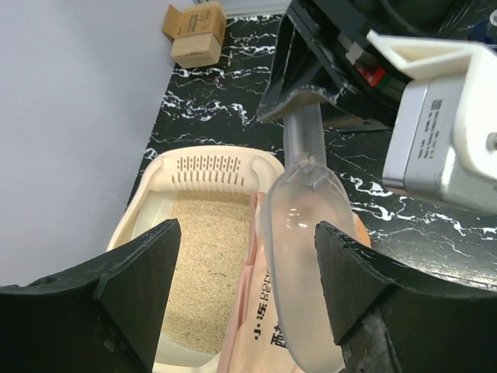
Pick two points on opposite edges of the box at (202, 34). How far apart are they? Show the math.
Real size ~ 12.9 cm
Edge pixels: (170, 37), (225, 32)
Size in pixels = sqrt((225 - 170)**2 + (37 - 32)**2) = 55 px
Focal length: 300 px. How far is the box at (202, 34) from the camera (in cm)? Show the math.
Depth = focal length * real size / size in pixels = 300 * 12.9 / 55 = 70.4 cm
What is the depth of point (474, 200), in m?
0.094
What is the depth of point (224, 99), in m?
0.673
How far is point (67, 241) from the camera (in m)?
0.550
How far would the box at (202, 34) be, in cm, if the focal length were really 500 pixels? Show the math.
Depth = focal length * real size / size in pixels = 500 * 12.9 / 55 = 117.3 cm
